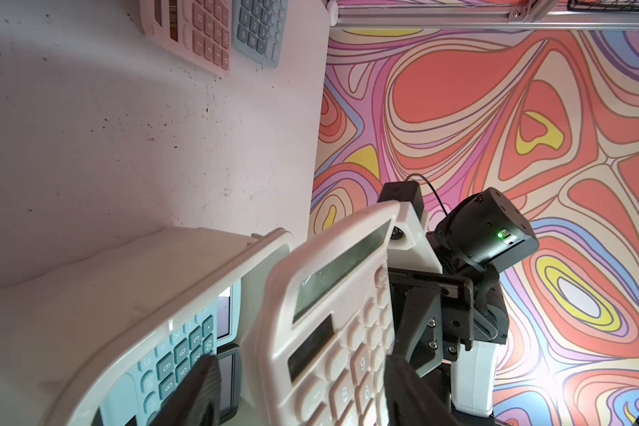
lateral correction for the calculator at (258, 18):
left
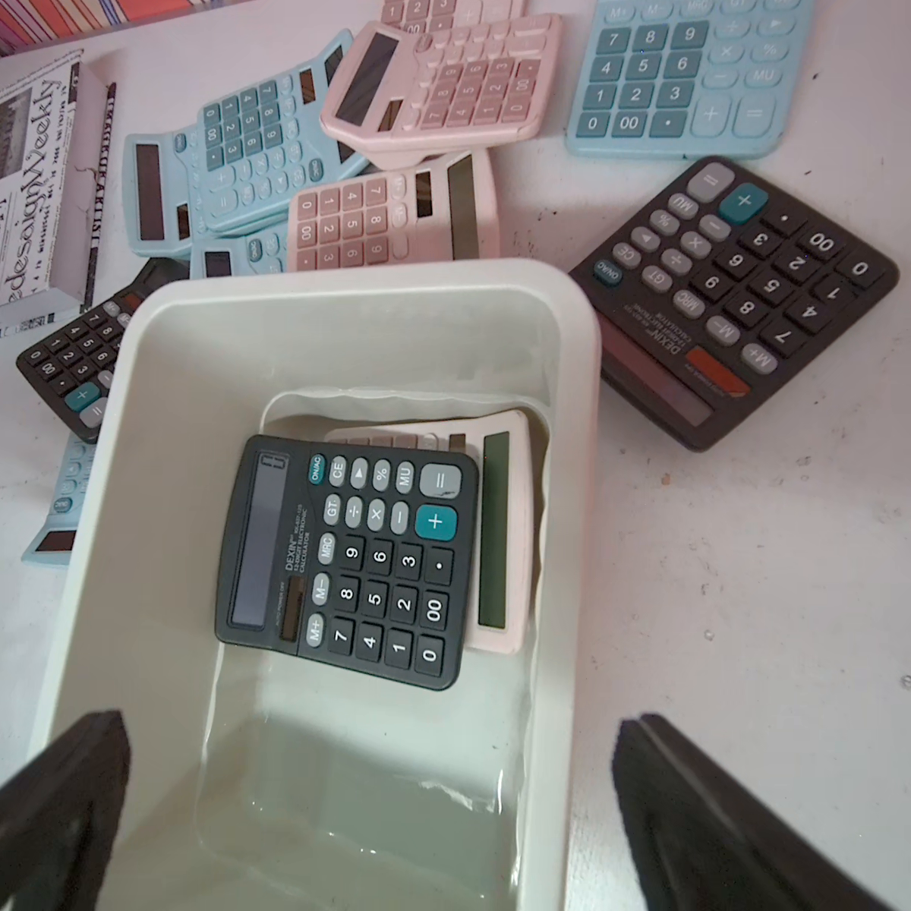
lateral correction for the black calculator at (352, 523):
left
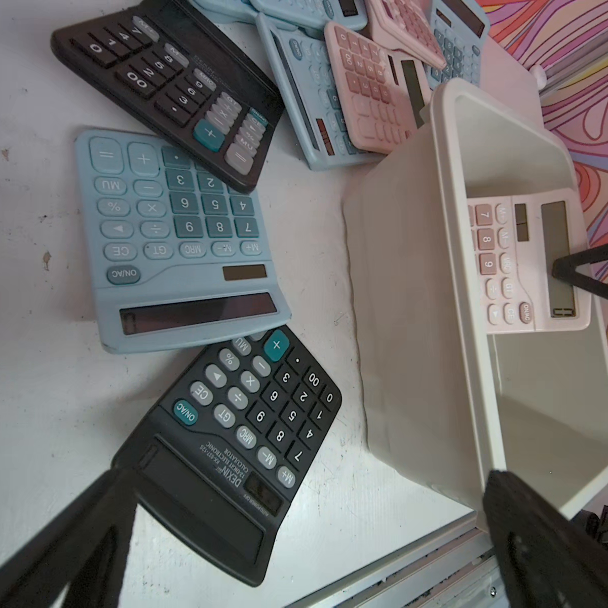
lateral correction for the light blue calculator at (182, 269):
left
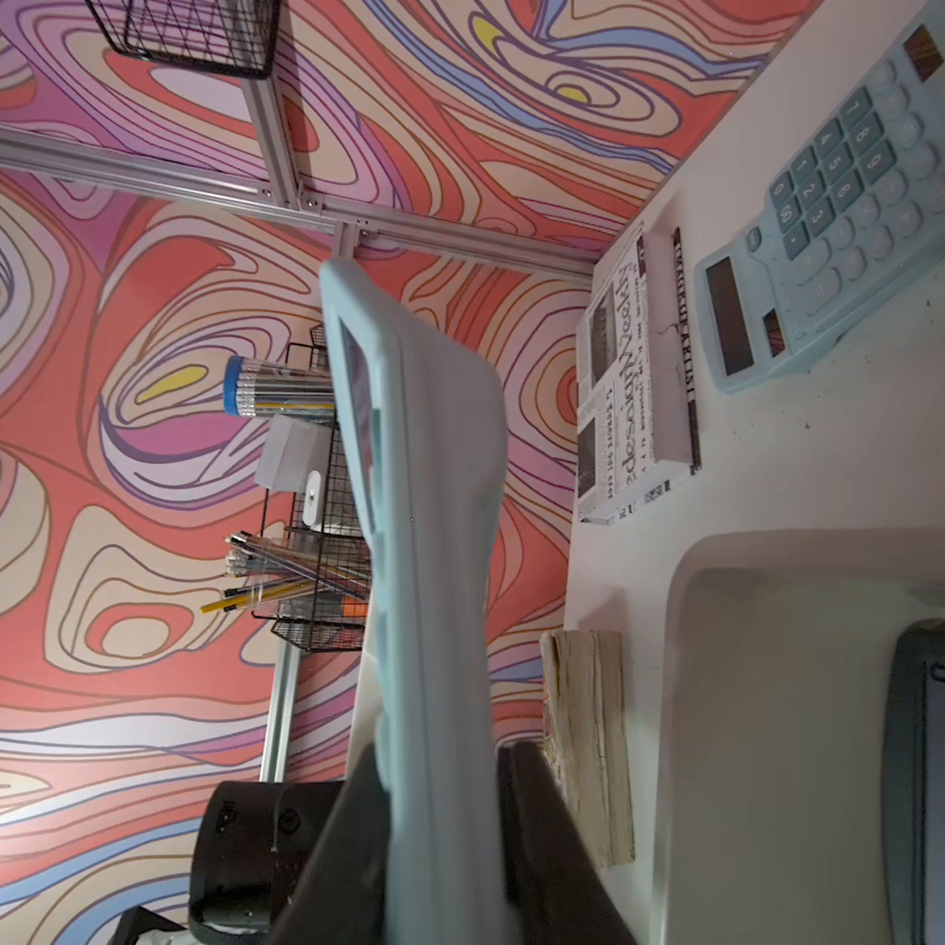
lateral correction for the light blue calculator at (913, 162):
right
